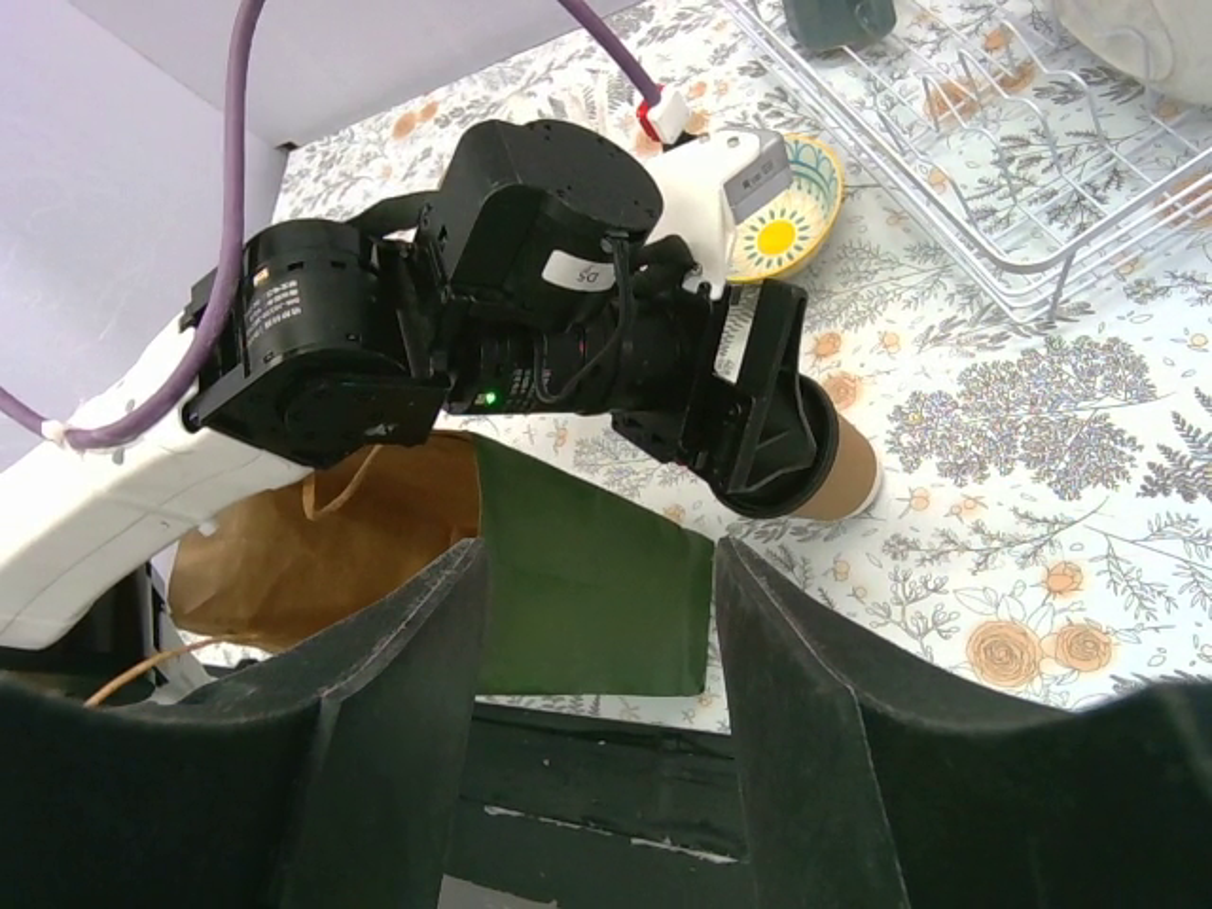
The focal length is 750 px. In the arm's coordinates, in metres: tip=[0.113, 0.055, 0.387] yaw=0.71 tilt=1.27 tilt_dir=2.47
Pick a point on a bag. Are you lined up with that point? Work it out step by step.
Bag: pixel (599, 606)
Spot straight below the gripper: (917, 673)
Error right in the image ≈ -0.136 m
Error up in the image ≈ 0.029 m
Image right, in the arm's axes = (cos(yaw), sin(yaw)) = (cos(0.71), sin(0.71)) = (0.758, 0.652)
Image up, in the arm's axes = (-sin(yaw), cos(yaw)) = (-0.652, 0.758)
Move = error right * image right + error up * image up = -0.136 * (0.758, 0.652) + 0.029 * (-0.652, 0.758) = (-0.122, -0.067) m
Target = tip + move = (0.113, 0.055) + (-0.122, -0.067) = (-0.009, -0.012) m
Length of the move = sqrt((-0.122)^2 + (-0.067)^2) = 0.139 m
Lined up (within 0.02 m)? 0.139 >= 0.02, so no
